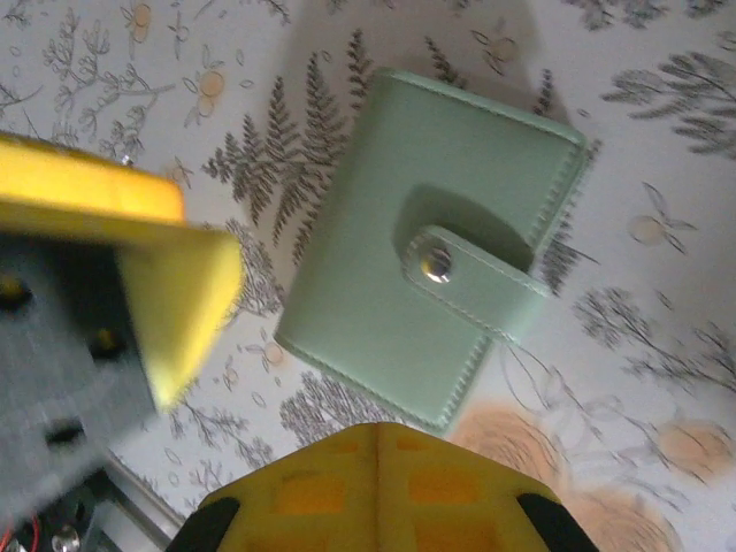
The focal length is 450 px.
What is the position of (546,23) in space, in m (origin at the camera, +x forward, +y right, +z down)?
(0.142, 0.056, -0.080)

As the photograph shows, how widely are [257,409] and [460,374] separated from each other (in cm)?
9.8

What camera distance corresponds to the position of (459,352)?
14.2 cm

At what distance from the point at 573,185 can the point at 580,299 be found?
0.036m

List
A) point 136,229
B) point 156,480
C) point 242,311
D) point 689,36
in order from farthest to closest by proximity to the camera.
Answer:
point 156,480 > point 242,311 > point 689,36 > point 136,229

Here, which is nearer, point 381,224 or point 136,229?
point 136,229

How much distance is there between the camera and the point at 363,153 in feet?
0.500

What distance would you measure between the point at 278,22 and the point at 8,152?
111 mm

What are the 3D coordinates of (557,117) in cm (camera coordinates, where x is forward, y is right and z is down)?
(14.2, 5.9, -5.0)

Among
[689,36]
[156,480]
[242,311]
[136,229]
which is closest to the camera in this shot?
[136,229]

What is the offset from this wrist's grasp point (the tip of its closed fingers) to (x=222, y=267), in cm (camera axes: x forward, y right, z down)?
(0.7, -3.5, -3.7)

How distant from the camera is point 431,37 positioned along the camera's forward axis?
157mm

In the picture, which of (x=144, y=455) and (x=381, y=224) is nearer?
(x=381, y=224)

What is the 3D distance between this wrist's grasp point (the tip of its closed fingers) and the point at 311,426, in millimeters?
99

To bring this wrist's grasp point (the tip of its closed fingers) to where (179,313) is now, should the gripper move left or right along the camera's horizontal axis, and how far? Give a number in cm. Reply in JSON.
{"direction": "left", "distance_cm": 3.9}

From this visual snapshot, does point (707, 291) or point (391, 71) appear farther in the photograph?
point (391, 71)

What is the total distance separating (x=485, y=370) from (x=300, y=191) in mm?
99

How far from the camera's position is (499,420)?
6.04 inches

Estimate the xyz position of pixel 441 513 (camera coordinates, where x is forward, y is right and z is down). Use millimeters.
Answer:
(59, 9, 32)

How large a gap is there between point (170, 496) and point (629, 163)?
0.243m

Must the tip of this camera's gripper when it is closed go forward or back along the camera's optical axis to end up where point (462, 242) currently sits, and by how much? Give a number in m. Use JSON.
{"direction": "forward", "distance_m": 0.041}

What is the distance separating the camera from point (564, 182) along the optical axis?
13.8 centimetres

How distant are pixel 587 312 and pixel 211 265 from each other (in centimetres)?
11.3

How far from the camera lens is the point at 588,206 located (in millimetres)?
140

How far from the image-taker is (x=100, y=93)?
228mm

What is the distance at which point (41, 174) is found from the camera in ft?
0.425

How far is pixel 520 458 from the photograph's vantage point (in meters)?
0.151
